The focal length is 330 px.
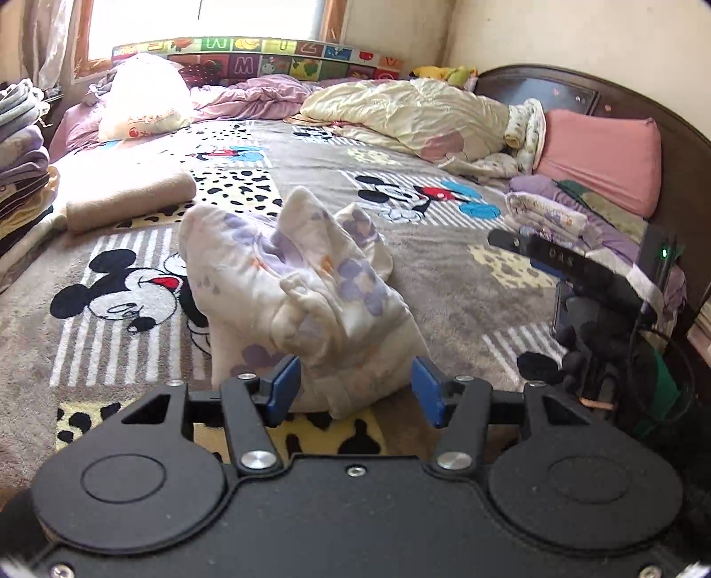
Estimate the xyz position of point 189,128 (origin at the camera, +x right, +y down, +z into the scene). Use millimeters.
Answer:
(-628, -593, 1028)

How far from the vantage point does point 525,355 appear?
0.373 meters

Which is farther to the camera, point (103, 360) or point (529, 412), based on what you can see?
point (103, 360)

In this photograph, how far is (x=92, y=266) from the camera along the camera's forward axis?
347 mm

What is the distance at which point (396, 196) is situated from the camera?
0.705 m

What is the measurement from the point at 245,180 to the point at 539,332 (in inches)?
24.01

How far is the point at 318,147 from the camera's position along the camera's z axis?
38.41 inches

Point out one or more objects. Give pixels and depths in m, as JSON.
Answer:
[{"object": "rolled beige towel", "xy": [129, 200], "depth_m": 0.444}, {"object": "grey cartoon-mouse bedspread", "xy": [445, 285], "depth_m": 0.458}, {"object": "cream quilt", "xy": [409, 116], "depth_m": 1.039}]

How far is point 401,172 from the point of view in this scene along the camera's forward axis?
86.9 centimetres

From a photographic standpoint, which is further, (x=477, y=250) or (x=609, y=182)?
(x=609, y=182)

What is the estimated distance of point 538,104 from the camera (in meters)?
1.054

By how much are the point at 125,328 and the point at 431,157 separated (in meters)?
0.999

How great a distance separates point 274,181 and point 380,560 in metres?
0.703

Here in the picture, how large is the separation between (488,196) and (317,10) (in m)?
1.620

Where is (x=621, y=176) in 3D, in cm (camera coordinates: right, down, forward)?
(89.7, -37.1, 81.1)

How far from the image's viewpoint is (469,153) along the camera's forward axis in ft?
3.407

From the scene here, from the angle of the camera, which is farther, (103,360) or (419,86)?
(419,86)

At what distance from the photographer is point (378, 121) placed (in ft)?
3.570
